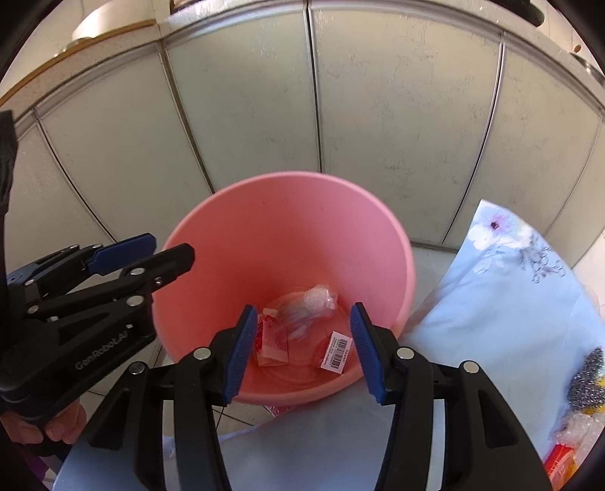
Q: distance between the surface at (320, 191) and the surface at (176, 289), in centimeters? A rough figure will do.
They're about 18 cm apart.
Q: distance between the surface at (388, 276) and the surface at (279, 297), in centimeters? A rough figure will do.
They're about 22 cm apart.
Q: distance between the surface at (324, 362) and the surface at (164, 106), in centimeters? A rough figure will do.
They're about 66 cm apart.
